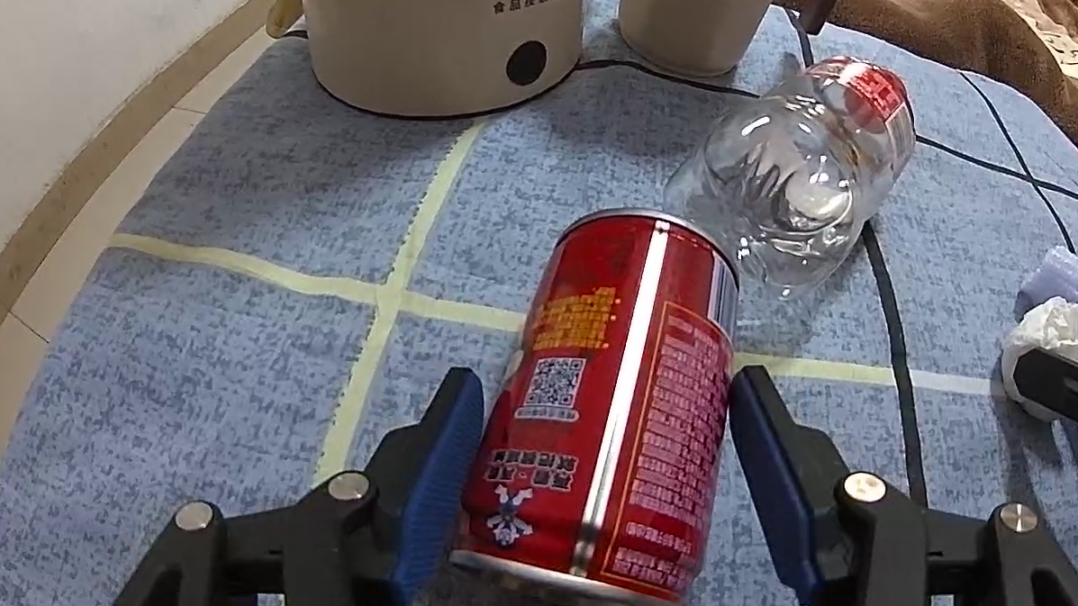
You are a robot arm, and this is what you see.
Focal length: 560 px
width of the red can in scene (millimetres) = 44
